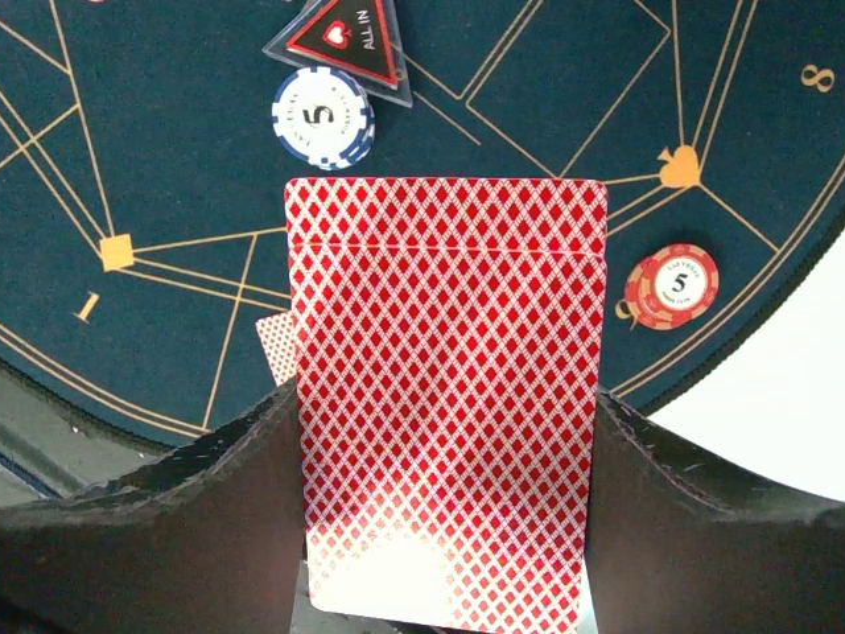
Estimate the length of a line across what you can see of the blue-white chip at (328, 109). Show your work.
Real size ≈ 4.0 cm
Edges: (304, 159), (346, 74)
Apparent size = sqrt((346 - 304)^2 + (159 - 74)^2) = 95 px
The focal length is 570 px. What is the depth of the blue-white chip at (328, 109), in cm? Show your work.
Depth = focal length * real size / apparent size = 570 * 4.0 / 95 = 24.0 cm
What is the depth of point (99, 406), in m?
0.30
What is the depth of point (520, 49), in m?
0.27
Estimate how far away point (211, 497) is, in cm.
7.9
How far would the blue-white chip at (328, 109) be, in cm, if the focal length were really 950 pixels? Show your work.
Depth = focal length * real size / apparent size = 950 * 4.0 / 95 = 40.0 cm
